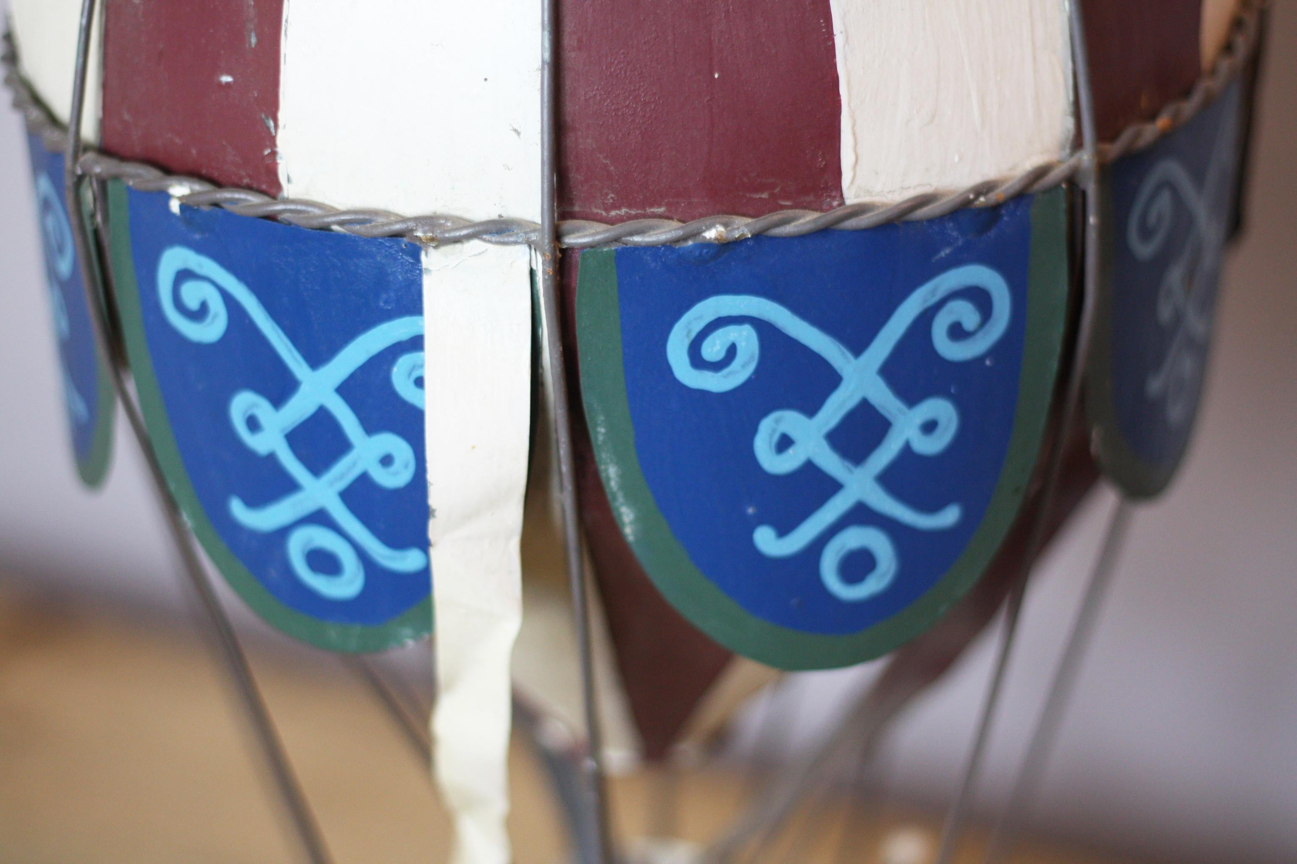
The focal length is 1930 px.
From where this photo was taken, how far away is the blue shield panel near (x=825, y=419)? About 213 millimeters
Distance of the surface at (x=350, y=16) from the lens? About 206 millimeters
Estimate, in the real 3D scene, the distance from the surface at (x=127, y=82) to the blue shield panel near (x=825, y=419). About 89 millimeters
